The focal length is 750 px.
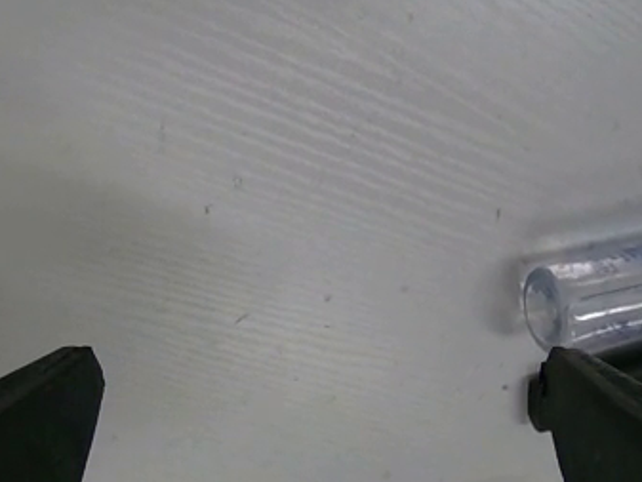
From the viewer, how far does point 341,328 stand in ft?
0.826

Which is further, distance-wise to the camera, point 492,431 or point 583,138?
point 492,431

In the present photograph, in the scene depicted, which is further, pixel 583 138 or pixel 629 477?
pixel 583 138

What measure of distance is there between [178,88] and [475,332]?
13.5 centimetres

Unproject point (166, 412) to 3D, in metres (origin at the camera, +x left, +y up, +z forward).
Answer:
(0.051, -0.057, 0.245)

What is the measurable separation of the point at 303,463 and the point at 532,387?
9.2 cm

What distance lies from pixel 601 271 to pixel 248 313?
11.9 centimetres

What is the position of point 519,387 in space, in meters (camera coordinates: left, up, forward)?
(-0.077, -0.057, 0.285)

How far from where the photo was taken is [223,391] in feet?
0.815

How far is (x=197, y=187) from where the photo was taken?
21.9 cm

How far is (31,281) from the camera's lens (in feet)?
0.709

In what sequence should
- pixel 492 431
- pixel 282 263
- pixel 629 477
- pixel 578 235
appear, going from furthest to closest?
pixel 492 431 > pixel 578 235 > pixel 282 263 > pixel 629 477

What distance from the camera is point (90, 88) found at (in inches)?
7.91

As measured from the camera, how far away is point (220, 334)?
24.0 centimetres

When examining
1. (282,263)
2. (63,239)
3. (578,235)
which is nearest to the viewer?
(63,239)

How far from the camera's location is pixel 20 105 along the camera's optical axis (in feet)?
0.649

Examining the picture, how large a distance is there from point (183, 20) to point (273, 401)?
0.127 m

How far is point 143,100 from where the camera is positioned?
0.676 ft

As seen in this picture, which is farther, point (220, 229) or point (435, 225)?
point (435, 225)

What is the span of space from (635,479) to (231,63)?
15.1 cm

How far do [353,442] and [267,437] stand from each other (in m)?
0.033

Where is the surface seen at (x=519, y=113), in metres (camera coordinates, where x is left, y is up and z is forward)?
(-0.064, 0.041, 0.239)

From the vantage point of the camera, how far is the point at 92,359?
0.149m
